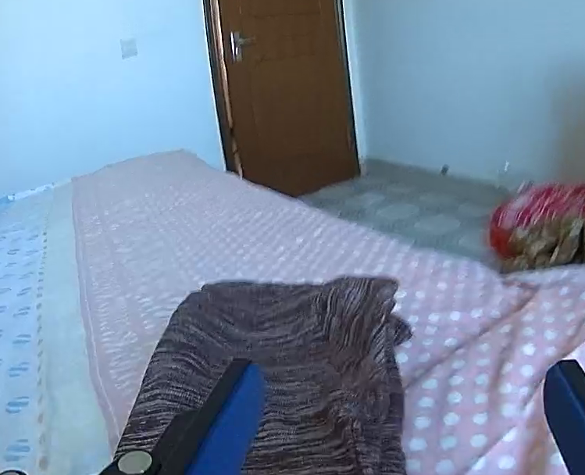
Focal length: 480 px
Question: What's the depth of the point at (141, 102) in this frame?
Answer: About 237.8 centimeters

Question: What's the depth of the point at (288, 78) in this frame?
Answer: About 267.9 centimeters

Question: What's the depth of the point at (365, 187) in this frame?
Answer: About 282.9 centimeters

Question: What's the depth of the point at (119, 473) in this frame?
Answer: About 7.2 centimeters

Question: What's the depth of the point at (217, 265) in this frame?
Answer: About 63.0 centimeters

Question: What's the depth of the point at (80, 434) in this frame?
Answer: About 35.3 centimeters

